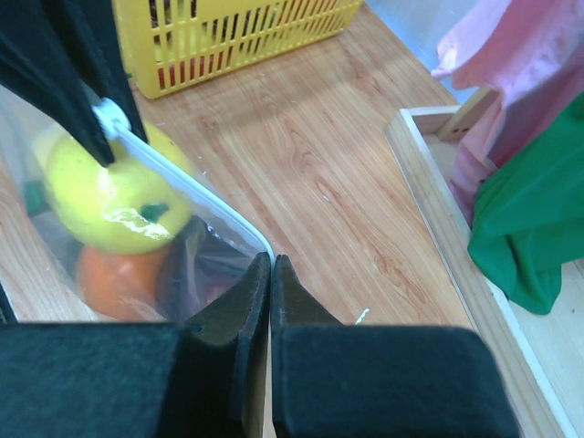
camera-to-point at (49, 62) distance (cm): 12.1
the point at (161, 212) camera distance (cm): 17.7
depth offset the point at (25, 46) relative to the point at (405, 425) (cm): 8.5
measured depth of the point at (71, 99) (cm): 13.2
the point at (449, 86) camera distance (cm): 64.7
the point at (88, 197) range from camera (cm): 17.2
